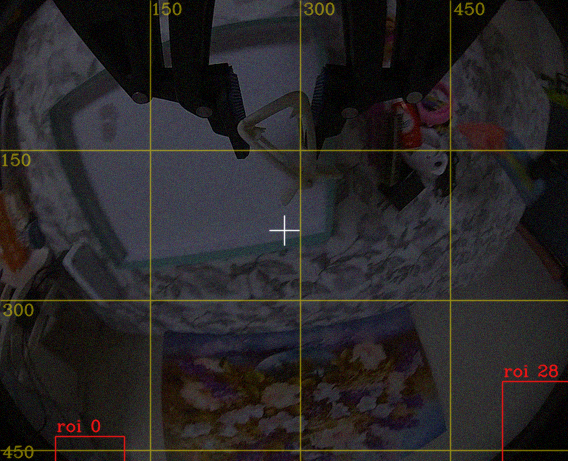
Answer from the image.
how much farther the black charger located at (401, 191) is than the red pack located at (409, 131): 4.5 centimeters
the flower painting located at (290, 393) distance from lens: 30.6 centimeters
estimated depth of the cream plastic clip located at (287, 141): 20.8 centimeters
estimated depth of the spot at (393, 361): 34.8 centimeters
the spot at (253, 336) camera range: 39.5 centimeters
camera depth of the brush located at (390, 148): 20.1 centimeters
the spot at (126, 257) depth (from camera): 24.7 centimeters
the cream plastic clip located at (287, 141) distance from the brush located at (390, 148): 10.8 centimeters
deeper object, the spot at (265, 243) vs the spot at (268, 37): The spot at (265, 243)
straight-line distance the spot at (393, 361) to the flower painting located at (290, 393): 23.5 centimeters
